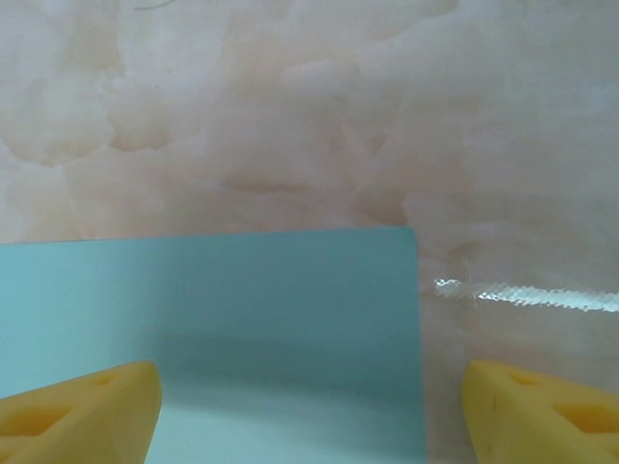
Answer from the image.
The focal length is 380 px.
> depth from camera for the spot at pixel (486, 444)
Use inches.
Approximately 3.3 in
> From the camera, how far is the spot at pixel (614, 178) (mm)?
Approximately 89 mm
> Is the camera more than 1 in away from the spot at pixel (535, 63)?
Yes
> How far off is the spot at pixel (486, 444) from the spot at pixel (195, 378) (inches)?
Approximately 2.9 in
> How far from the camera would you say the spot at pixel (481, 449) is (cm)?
Approximately 8.5 cm
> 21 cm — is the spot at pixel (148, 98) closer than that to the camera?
Yes
